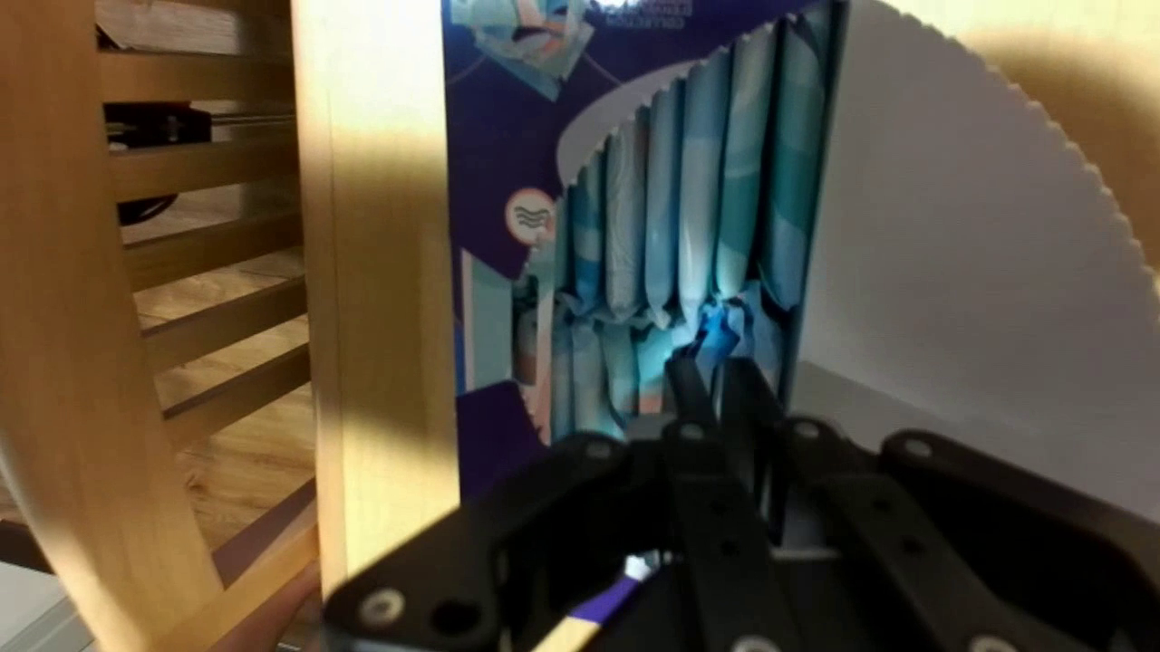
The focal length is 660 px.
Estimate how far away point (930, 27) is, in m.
0.14
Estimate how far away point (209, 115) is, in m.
0.37
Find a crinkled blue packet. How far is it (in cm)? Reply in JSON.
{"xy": [626, 161], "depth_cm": 16.5}
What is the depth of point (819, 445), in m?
0.12
